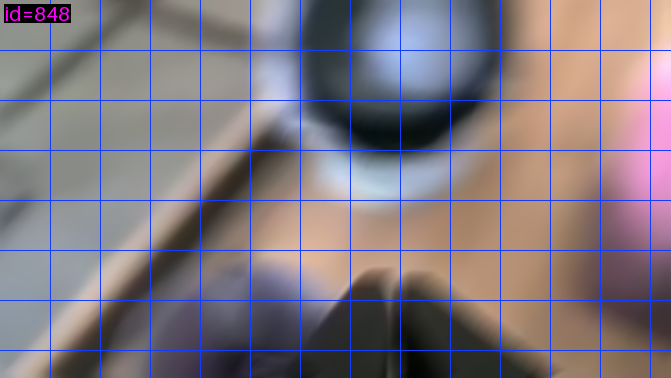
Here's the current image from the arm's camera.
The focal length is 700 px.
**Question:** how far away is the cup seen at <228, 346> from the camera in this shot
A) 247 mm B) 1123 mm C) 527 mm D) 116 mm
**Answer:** A

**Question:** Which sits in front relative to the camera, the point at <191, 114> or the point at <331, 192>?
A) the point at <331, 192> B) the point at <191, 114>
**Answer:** A

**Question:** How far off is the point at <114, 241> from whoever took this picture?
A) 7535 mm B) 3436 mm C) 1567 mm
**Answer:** C

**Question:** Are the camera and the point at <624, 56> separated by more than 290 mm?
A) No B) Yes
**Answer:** B

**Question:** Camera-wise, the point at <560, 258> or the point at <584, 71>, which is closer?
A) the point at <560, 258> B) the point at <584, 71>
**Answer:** A

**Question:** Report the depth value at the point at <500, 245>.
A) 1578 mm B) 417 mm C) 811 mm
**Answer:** B

